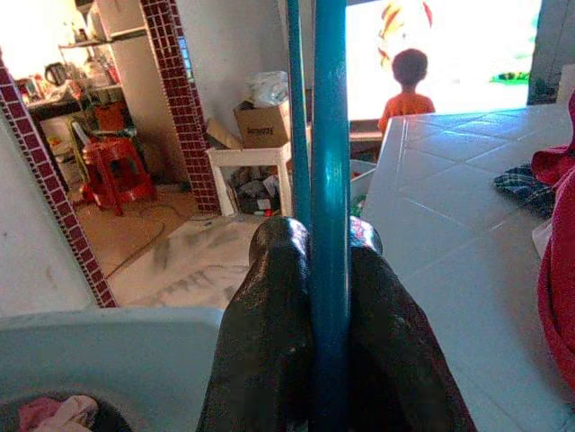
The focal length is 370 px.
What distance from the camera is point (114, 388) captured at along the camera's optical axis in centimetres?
41.3

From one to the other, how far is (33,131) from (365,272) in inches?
57.88

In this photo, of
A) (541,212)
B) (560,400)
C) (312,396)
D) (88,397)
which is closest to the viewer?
(312,396)

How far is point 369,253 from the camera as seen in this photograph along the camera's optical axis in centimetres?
7.7

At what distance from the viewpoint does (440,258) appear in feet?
0.83

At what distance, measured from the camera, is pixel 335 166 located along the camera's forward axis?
67mm

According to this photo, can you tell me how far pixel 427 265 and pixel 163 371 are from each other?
1.037ft

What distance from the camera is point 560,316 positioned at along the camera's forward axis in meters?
0.17

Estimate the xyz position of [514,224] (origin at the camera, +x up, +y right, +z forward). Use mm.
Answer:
(-7, 172, 277)

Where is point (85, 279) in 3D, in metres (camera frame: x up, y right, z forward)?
(-0.247, -0.782, 1.400)

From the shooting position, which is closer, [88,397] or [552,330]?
[552,330]

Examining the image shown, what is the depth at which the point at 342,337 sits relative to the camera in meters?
0.06

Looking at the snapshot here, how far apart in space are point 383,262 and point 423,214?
25.9cm

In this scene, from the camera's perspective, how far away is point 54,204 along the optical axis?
50.38 inches

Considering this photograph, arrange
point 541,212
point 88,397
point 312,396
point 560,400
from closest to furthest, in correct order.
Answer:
1. point 312,396
2. point 560,400
3. point 541,212
4. point 88,397

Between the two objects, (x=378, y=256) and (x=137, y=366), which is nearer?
(x=378, y=256)

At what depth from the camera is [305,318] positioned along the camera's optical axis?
0.06 m

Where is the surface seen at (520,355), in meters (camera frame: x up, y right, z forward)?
(-0.067, 0.110, 0.172)

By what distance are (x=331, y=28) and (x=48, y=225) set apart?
1486mm

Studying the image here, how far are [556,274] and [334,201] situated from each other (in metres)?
0.17

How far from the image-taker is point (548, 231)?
260 millimetres

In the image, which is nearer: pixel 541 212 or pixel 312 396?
pixel 312 396

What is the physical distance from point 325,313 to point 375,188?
13.56 inches
